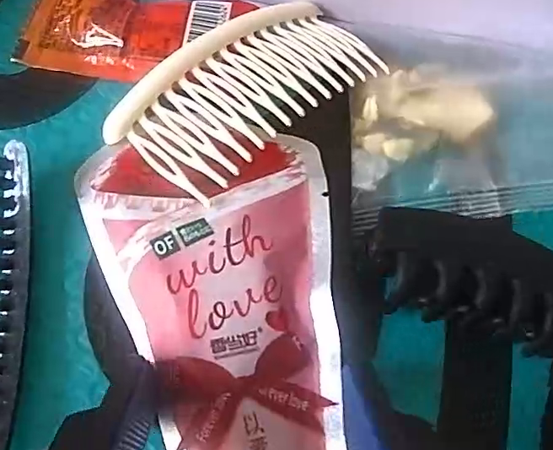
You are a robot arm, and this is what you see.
At what distance from the camera does the pink pouch at (247, 293) appear in mm? Reply in plain English.
About 128 millimetres from the camera.
how far away is the pink pouch at (247, 293) from the cream comb at (231, 99)
I need it in mm. Reply in plain English.
approx 56 millimetres
Checking: how far is the cream comb at (231, 99) from my camera right now in mm? Reply in plain English.
It's about 146 millimetres away.
From where the camera sits, does the orange sachet at (96, 25) lie nearer than the spot at (8, 149)? Reply YES or NO.
NO
In this photo, does the spot at (335, 411) lie less than 73 millimetres from the point the shot was taken from? Reply YES or NO.
NO
